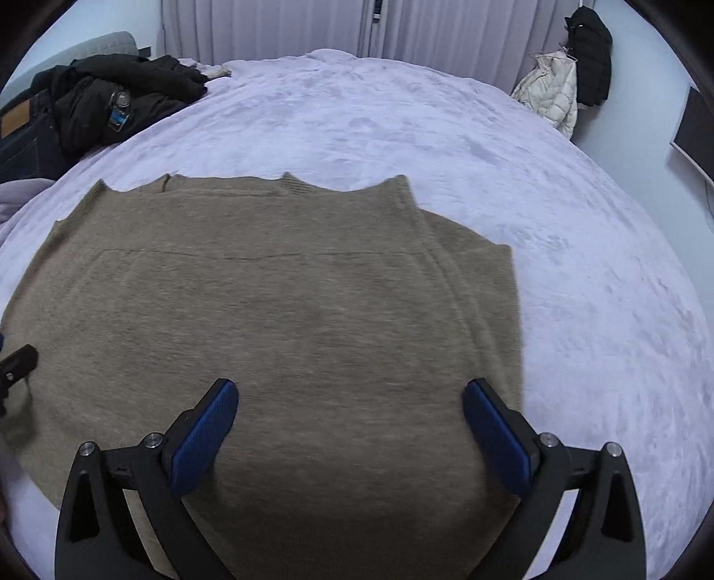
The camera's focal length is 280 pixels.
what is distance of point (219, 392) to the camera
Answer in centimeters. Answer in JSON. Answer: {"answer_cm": 9.3}
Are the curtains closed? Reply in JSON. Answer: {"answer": "yes"}
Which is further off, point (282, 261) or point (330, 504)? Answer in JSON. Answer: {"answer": "point (282, 261)"}
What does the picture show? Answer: A brown knit garment lies on a bed with a pale lavender cover, with two blue-padded gripper fingers over it.
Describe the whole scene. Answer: A brown garment is spread out on a bed with a pale lavender cover, and black gripper fingers with blue pads reach in from the bottom. Dark clothing is piled at the far left of the bed. Behind it are closed curtains, with a white jacket and a black one hanging at the right.
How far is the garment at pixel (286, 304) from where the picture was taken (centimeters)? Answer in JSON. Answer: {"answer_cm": 13.8}
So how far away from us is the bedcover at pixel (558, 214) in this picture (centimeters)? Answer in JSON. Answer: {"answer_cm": 22.8}
